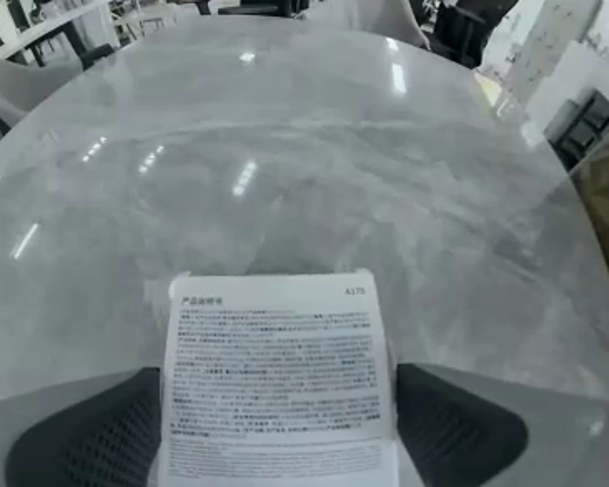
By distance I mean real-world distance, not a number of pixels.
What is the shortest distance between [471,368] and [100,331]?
0.202 m

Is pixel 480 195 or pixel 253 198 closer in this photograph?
pixel 253 198

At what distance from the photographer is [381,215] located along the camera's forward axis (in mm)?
161

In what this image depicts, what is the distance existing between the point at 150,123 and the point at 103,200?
0.088 metres

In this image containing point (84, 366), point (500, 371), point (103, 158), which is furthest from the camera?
point (103, 158)

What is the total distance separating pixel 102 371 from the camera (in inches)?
3.69

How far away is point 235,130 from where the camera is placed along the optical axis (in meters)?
0.188

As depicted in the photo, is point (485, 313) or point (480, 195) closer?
point (485, 313)

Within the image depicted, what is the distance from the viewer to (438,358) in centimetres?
12.0

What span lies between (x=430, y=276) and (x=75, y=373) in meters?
0.204

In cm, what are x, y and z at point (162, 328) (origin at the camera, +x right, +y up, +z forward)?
(-7.1, -4.3, 11.0)

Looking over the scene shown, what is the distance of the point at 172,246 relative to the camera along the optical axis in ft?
0.432

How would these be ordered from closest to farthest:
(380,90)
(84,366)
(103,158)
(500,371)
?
1. (84,366)
2. (500,371)
3. (103,158)
4. (380,90)

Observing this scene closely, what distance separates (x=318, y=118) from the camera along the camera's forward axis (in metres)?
0.207

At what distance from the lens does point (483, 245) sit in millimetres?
161

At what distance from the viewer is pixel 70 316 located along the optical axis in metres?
0.103

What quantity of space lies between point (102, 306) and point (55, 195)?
0.369 feet

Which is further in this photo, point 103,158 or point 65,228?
point 103,158

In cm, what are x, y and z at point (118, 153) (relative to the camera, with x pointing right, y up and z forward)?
(-14.7, 7.4, 16.4)

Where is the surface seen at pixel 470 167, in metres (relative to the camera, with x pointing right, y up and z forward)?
(0.151, 0.069, 0.203)

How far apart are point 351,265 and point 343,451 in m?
0.092

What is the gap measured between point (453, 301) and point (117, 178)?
23.9 cm

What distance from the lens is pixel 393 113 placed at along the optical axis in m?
0.228
